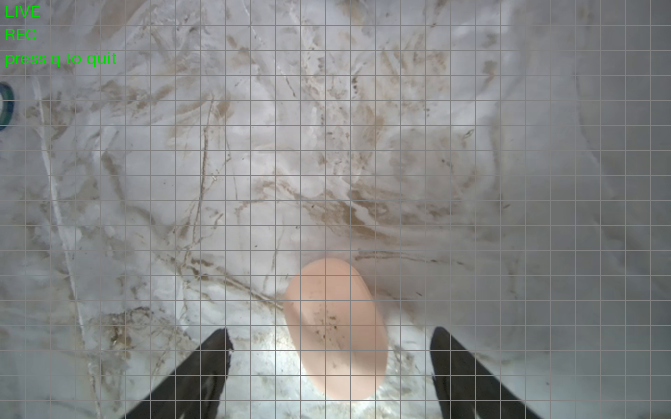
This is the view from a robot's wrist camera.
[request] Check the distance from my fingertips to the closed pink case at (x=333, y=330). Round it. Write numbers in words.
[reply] one centimetre
